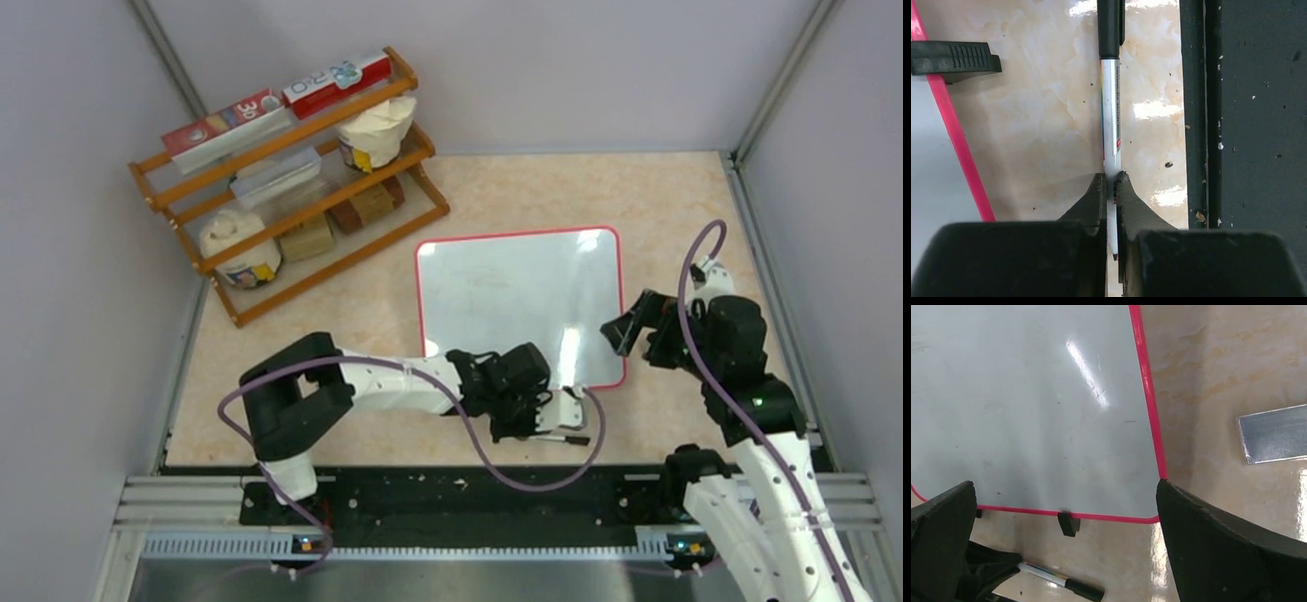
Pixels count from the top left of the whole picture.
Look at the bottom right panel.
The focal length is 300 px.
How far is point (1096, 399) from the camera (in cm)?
22.7
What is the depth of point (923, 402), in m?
0.310
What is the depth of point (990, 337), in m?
0.235
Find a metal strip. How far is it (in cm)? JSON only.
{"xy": [1281, 432], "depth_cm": 21.4}
